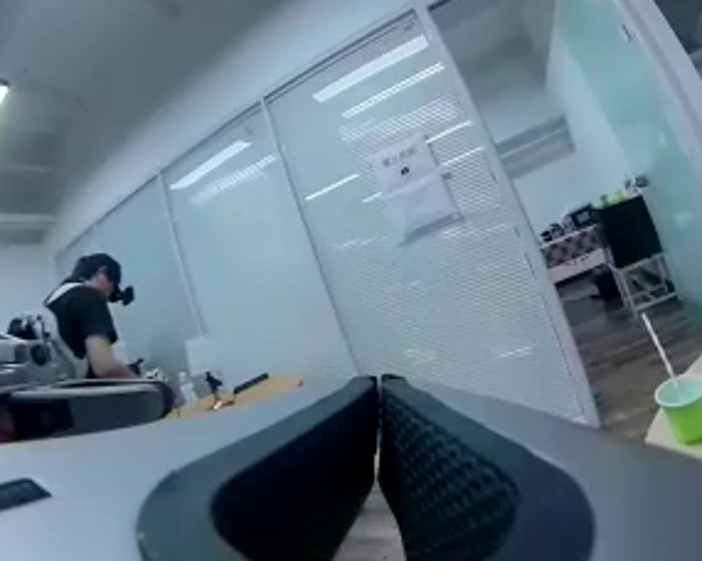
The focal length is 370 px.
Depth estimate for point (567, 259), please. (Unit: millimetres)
It's 3039 mm away.
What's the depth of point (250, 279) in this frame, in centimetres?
233.9 cm from the camera.
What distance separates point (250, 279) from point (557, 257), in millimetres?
My estimate is 2591 mm.
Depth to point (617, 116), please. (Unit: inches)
Depth: 75.0 in.
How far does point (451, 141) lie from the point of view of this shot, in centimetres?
Maybe 169.2 cm.
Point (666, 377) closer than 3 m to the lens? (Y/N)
Y.
